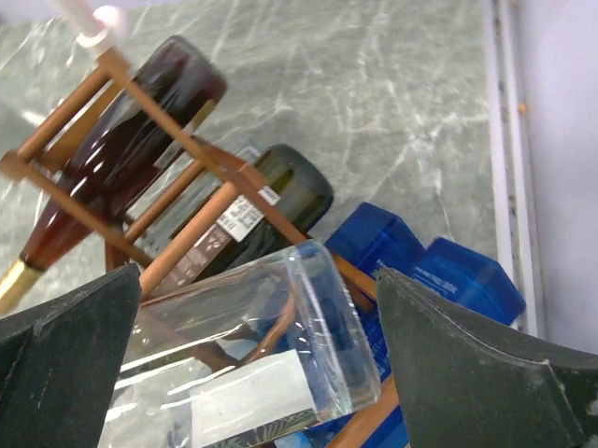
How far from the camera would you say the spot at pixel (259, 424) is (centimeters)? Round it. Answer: It's 19 cm away.
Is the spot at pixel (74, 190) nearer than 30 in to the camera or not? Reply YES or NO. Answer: YES
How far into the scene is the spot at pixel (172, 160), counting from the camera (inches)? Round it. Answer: About 15 in.
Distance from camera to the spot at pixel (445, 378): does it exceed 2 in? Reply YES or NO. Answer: YES
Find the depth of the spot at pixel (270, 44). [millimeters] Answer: Its depth is about 562 mm.
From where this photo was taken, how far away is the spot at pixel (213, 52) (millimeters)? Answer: Roughly 574 mm.
